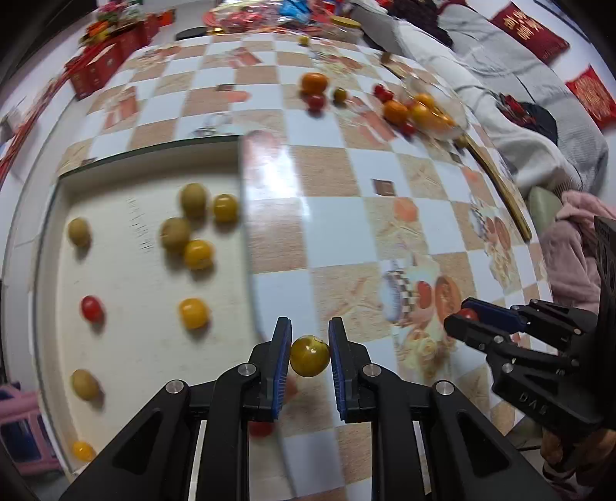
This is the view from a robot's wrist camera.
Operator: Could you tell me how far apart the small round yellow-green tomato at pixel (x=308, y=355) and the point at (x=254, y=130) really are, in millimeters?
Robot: 227
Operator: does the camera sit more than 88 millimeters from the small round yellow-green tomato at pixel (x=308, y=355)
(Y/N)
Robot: Y
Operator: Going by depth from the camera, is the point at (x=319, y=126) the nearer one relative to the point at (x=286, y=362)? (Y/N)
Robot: N
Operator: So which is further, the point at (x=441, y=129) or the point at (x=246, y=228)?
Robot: point at (x=441, y=129)
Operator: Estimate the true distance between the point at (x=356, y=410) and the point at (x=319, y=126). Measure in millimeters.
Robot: 272
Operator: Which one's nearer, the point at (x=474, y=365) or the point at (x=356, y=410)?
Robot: point at (x=356, y=410)
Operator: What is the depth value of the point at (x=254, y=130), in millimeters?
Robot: 223
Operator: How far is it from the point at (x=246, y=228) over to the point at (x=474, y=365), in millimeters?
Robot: 270
